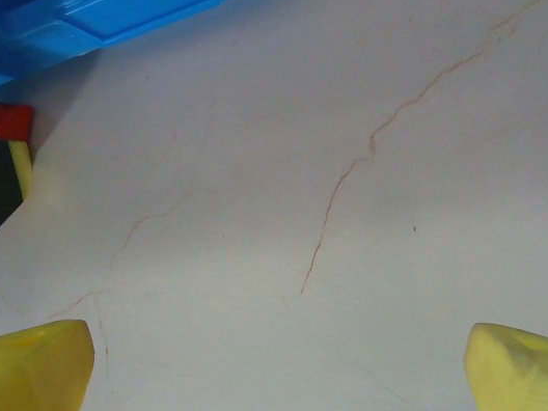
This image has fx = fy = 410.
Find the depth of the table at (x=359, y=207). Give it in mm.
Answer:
Depth: 202 mm.
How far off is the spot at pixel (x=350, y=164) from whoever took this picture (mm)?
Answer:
Roughly 204 mm.
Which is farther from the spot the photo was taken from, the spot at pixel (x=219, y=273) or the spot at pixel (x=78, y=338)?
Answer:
The spot at pixel (x=219, y=273).
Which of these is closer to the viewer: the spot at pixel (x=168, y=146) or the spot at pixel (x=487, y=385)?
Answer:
Closer: the spot at pixel (x=487, y=385)
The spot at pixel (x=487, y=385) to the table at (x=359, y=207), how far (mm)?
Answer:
They're about 121 mm apart.
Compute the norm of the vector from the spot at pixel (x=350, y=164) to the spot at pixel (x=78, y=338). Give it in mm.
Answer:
About 149 mm, straight-line.
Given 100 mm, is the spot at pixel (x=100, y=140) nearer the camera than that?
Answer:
no
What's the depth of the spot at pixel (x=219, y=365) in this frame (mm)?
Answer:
Close to 220 mm.
